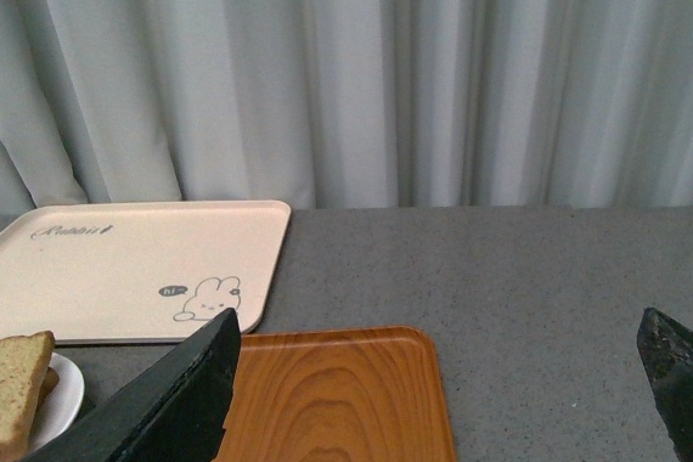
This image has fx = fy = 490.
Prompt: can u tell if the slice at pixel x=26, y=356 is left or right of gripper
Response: left

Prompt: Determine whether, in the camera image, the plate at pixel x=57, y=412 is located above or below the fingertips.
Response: below

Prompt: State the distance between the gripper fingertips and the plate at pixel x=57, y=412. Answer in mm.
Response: 433 mm

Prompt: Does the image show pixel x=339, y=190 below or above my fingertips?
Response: above

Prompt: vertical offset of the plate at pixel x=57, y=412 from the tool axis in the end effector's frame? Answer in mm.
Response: down by 272 mm

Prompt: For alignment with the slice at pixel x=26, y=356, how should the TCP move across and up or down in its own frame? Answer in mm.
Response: left by 311 mm and down by 235 mm

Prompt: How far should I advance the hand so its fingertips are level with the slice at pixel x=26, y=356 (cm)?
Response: 20.8 cm

